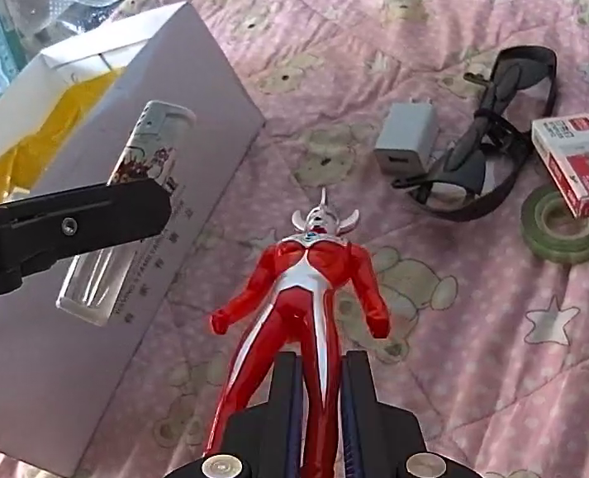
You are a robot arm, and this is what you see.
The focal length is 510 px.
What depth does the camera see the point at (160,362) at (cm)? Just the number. 30.3
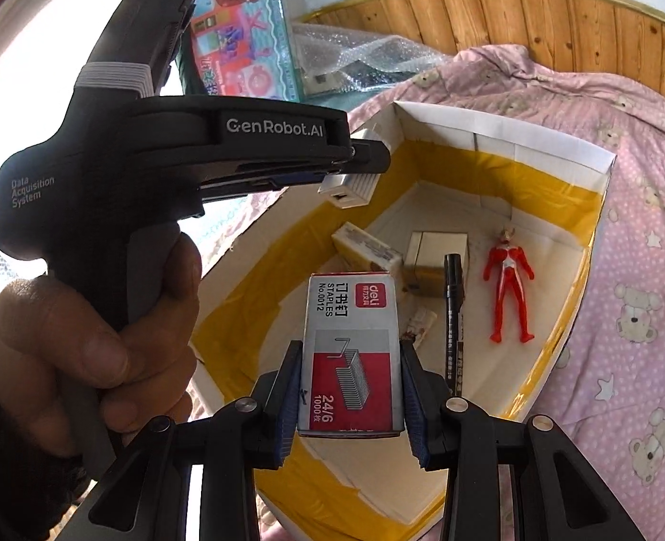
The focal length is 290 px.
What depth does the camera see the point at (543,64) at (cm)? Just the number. 35.1
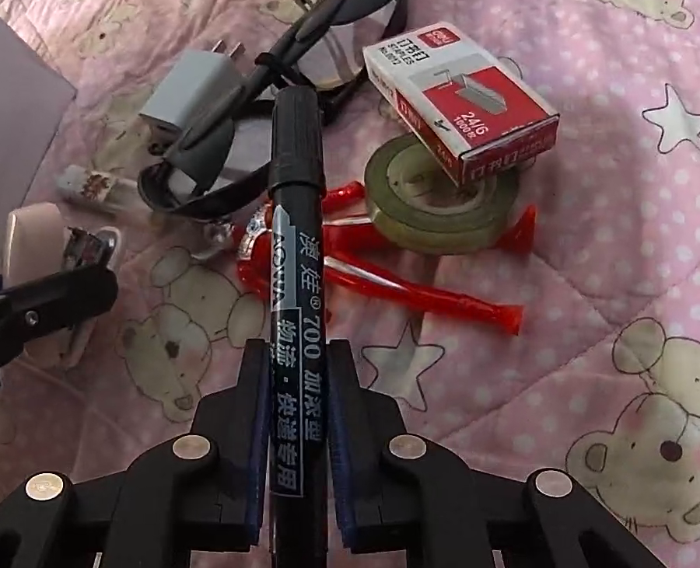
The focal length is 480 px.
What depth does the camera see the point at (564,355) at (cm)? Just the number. 12.6
